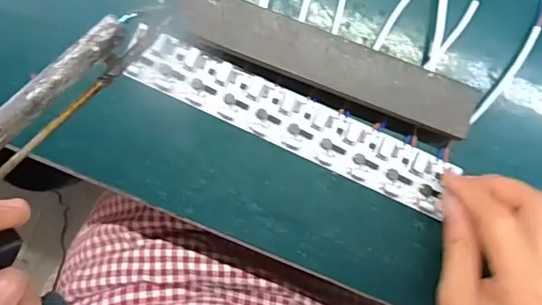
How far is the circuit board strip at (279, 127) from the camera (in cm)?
33.1
